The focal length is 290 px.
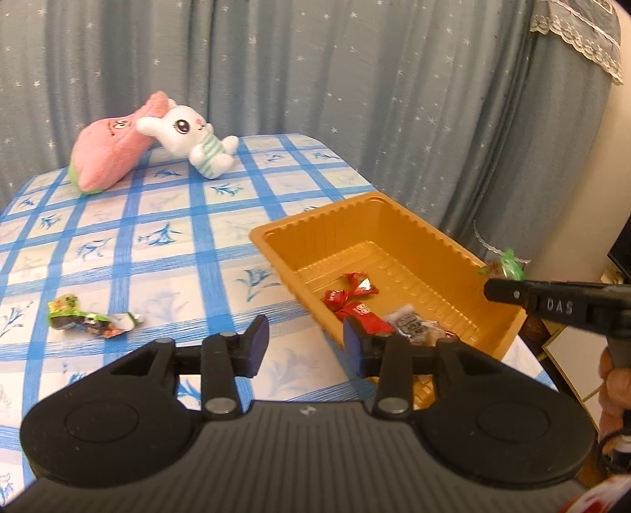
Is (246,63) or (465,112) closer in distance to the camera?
(246,63)

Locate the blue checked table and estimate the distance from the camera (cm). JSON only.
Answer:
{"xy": [166, 221], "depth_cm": 41.6}

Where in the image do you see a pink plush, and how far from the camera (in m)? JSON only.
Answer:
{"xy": [111, 154], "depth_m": 0.414}

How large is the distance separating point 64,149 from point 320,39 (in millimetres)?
766

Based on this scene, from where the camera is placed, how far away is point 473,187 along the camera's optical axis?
123.4cm

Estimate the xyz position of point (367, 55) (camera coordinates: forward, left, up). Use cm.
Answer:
(71.0, -17.5, 56.3)

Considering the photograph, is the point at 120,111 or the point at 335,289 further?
the point at 120,111

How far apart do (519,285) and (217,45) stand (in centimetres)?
77.0

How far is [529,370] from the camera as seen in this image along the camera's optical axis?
266 millimetres

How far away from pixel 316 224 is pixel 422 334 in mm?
182

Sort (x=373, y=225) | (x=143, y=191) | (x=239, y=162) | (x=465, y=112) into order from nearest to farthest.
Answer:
(x=373, y=225) → (x=143, y=191) → (x=239, y=162) → (x=465, y=112)

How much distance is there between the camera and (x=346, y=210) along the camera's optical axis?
15.29 inches

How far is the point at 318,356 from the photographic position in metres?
0.28

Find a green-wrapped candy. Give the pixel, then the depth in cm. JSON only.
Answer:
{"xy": [511, 266], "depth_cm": 20.4}

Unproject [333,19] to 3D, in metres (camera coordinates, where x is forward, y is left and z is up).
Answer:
(0.631, -0.071, 0.638)

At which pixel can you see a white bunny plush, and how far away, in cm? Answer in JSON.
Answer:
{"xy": [189, 134], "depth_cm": 45.1}

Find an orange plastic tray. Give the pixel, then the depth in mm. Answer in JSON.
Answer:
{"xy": [450, 253], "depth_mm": 340}

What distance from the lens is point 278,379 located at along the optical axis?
0.845 ft

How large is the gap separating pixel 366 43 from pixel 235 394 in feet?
2.96

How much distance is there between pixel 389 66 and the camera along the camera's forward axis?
0.80 m

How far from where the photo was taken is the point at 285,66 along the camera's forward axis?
27.64 inches

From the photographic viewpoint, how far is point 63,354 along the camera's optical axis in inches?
8.83
